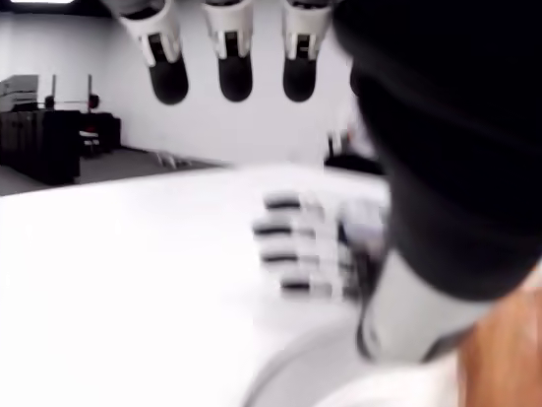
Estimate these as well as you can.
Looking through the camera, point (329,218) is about 28.4 centimeters away.
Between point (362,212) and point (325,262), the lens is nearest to point (362,212).
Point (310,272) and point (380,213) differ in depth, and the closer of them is point (380,213).
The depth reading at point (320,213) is 28.5 centimeters.
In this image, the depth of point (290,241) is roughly 29.9 centimeters.
